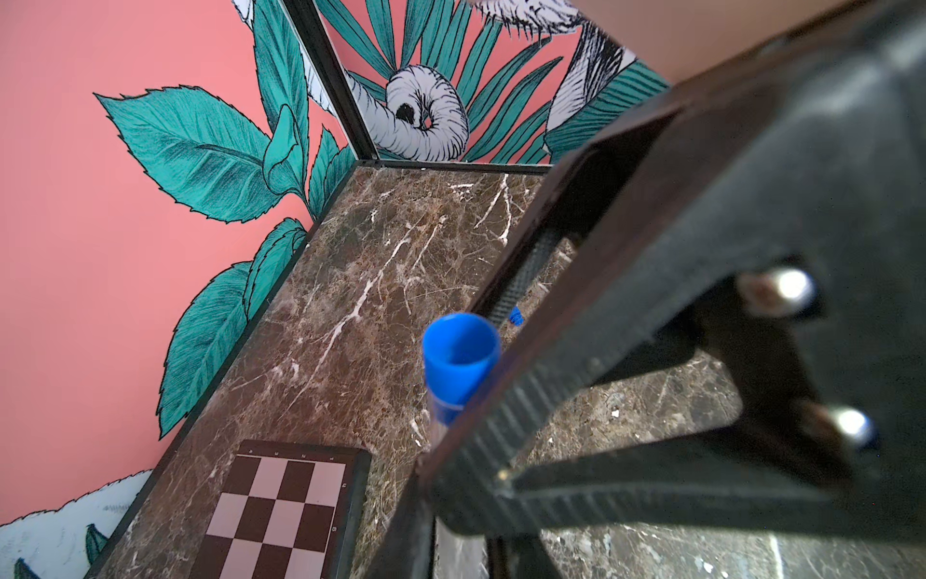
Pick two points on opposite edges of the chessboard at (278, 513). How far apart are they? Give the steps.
True size ~ 14.6 cm
Opposite edges: (215, 509), (359, 520)
Size in pixels = sqrt((359 - 215)**2 + (520 - 509)**2) = 144 px
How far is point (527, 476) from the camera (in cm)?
6.1
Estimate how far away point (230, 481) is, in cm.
33.1
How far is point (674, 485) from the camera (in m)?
0.05
